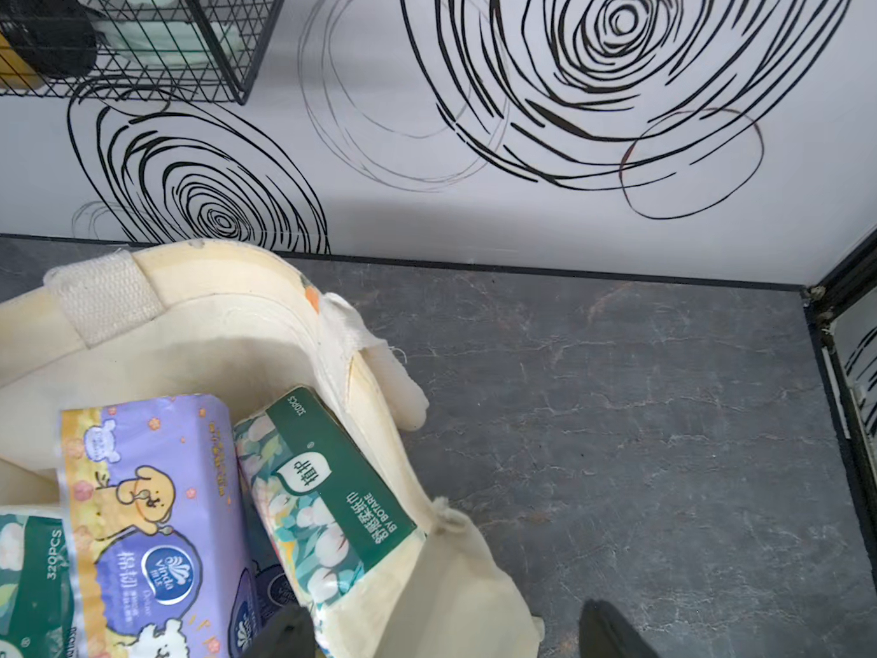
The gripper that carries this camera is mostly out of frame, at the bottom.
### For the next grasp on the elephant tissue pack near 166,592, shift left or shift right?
left

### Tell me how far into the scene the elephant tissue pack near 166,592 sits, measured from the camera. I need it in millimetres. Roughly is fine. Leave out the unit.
177

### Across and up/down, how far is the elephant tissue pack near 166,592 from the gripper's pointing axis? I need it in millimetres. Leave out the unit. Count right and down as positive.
-116, 65

